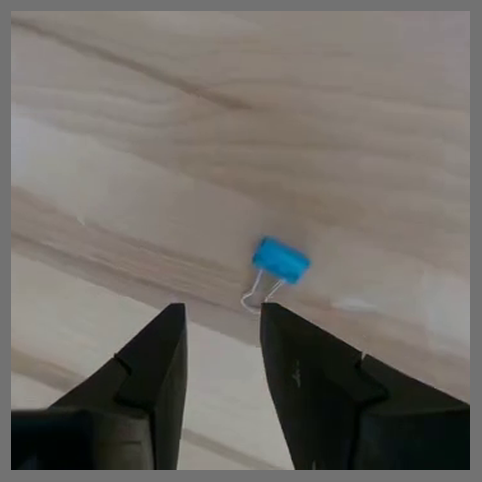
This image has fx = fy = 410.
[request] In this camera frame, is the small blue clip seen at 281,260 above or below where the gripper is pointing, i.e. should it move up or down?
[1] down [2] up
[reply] [2] up
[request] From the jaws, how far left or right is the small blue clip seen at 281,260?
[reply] Right 2 cm
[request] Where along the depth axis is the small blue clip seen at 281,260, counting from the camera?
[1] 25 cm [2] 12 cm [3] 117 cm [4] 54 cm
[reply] [2] 12 cm
